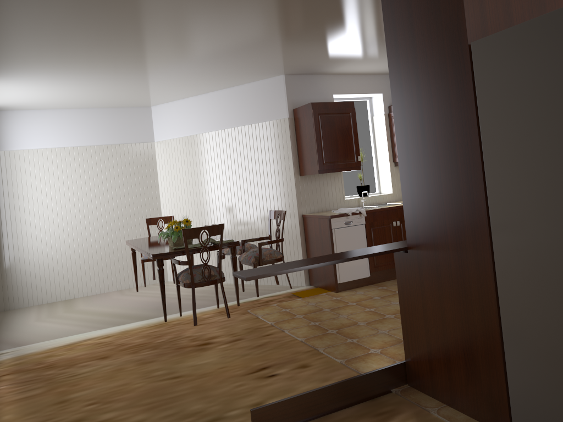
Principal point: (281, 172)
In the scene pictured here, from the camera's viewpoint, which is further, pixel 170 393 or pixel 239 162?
pixel 239 162

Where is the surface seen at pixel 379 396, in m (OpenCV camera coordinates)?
(0.54, 1.23, 2.67)

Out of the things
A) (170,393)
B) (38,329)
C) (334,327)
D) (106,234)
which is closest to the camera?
(170,393)

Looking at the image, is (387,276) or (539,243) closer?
(539,243)

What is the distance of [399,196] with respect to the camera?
6.21m

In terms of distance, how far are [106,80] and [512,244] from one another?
14.0 feet

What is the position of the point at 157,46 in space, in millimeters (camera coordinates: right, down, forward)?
(-1030, -1045, 4039)

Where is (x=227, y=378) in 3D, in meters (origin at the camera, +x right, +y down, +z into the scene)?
(-0.35, 1.33, 3.14)

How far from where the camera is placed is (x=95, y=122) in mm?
6485

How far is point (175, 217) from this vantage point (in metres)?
6.63

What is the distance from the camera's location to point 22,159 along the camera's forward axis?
20.0 feet

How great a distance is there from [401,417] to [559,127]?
1583mm

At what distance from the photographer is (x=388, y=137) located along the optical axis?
6.20m

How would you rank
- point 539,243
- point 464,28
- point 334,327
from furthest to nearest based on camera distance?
point 334,327
point 464,28
point 539,243

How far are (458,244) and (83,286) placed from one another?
17.6 feet

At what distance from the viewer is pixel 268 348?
11.9 feet

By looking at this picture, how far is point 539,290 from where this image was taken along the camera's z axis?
1.95 meters

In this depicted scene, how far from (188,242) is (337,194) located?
7.28 ft

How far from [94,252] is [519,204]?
5638 mm

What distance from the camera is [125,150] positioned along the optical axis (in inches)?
260

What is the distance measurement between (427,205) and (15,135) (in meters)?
5.46

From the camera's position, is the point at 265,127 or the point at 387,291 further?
the point at 265,127

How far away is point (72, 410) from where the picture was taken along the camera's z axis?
2903 millimetres
